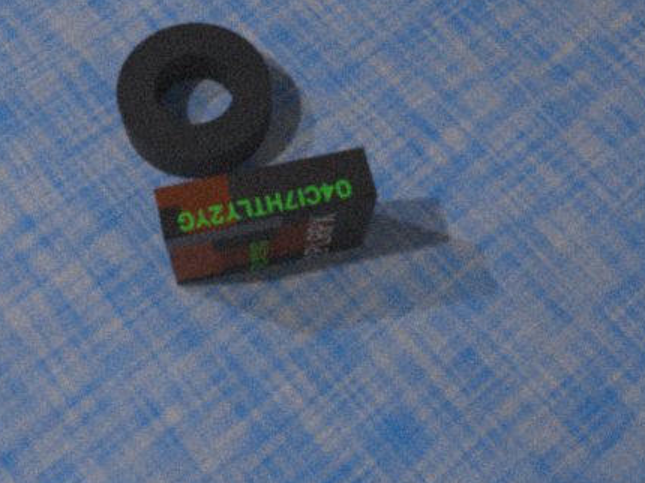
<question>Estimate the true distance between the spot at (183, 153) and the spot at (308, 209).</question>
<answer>6.7cm.</answer>
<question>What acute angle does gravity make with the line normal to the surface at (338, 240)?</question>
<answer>90°.</answer>
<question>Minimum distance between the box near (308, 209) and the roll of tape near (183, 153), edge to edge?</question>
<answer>2.4cm.</answer>
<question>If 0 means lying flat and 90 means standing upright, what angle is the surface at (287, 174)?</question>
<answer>0°.</answer>
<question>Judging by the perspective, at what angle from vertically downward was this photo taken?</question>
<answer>21°.</answer>
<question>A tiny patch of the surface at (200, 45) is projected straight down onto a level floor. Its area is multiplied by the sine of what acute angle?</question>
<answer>89°.</answer>
